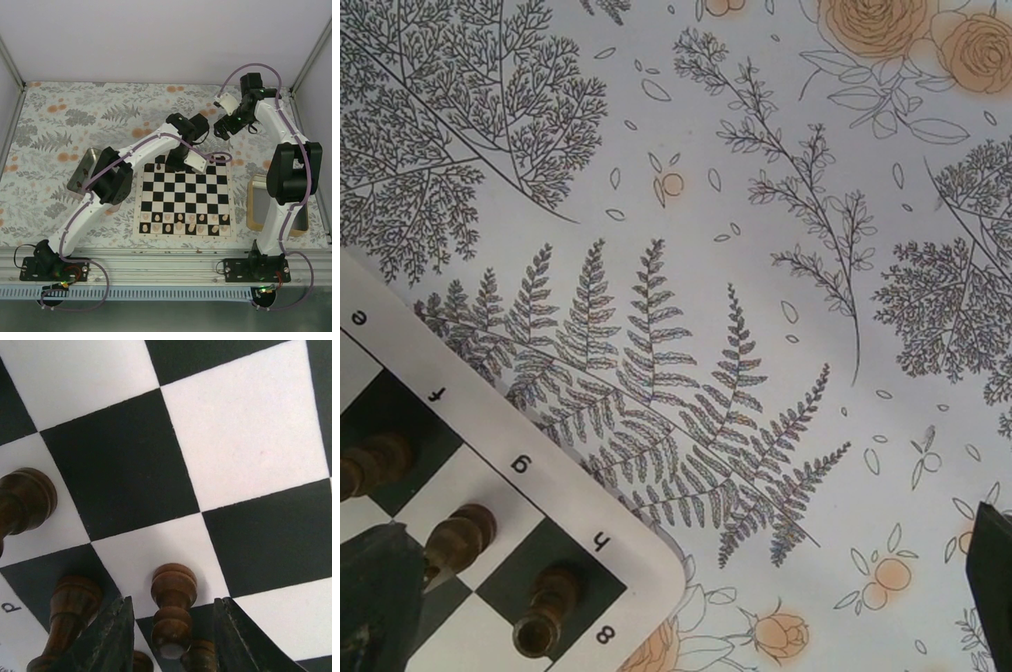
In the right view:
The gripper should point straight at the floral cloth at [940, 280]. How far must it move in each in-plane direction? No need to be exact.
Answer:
8 cm right; 0 cm up
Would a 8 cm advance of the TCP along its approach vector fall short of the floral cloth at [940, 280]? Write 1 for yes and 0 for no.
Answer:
1
